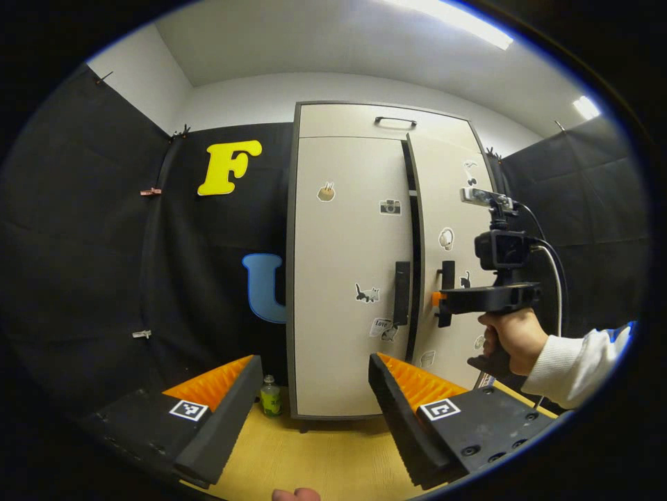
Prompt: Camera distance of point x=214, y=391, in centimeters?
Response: 8.3 centimeters

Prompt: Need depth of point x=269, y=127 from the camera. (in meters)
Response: 0.911 meters

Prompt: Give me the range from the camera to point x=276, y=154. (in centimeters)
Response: 88.5 centimeters

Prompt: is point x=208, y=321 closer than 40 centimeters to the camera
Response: Nope

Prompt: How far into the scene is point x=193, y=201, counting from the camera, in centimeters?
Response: 80.3 centimeters

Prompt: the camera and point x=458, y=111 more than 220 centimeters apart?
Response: Nope

